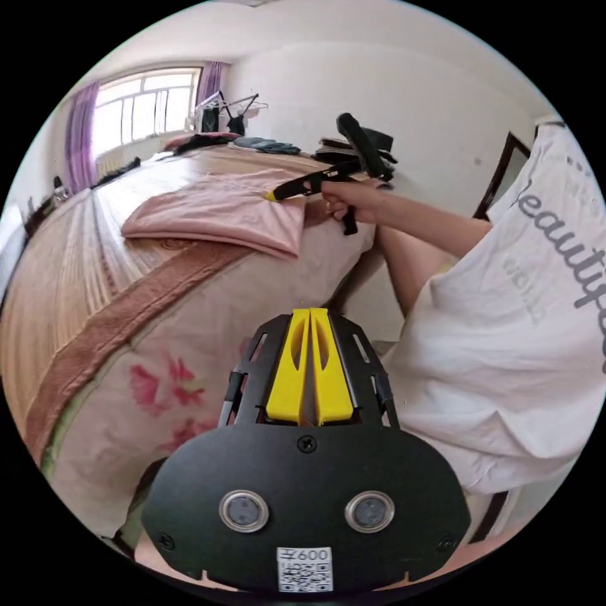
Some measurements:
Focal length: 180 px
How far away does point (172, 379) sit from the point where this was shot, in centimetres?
Point (172, 379) sits about 19.3 cm away.

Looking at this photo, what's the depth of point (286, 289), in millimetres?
Maybe 354 mm.

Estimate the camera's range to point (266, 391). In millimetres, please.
Roughly 70 mm from the viewpoint.

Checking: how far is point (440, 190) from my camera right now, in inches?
That's 81.6 in.

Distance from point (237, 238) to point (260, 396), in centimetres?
That's roughly 29.5 cm.

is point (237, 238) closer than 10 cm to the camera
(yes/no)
no

